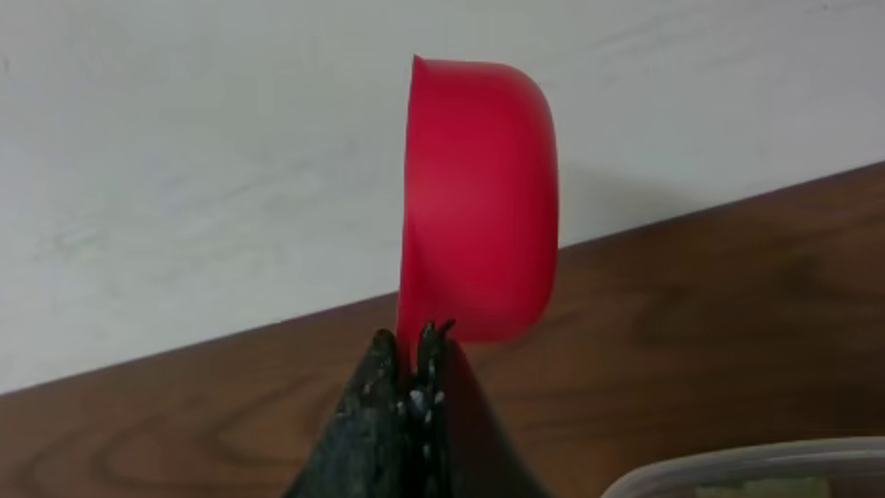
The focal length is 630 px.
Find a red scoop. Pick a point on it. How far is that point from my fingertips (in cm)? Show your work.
Where the fingertips would meet: pixel (396, 402), depth ≈ 9.5 cm
Red scoop: pixel (478, 158), depth ≈ 9.8 cm
Forward = object depth − fingertip depth = 9.8 − 9.5 = 0.3 cm
Right of the fingertips ≈ 1.3 cm
Down from the fingertips ≈ -3.7 cm
Distance = √(forward² + right² + down²) = √(0.3² + 1.3² + (-3.7)²) = 3.9 cm
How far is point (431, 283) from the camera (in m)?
0.098
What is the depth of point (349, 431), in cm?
7.3
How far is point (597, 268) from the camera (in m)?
0.459
